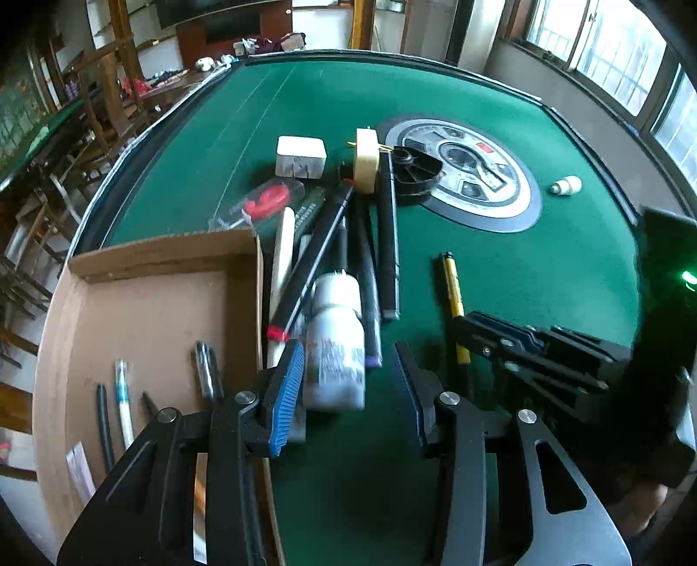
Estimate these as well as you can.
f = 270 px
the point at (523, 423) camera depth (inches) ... 2.3
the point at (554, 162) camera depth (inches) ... 12.8
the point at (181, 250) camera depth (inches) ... 6.7
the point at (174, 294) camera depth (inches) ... 6.9
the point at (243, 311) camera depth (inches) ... 6.9
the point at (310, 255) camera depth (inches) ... 6.9
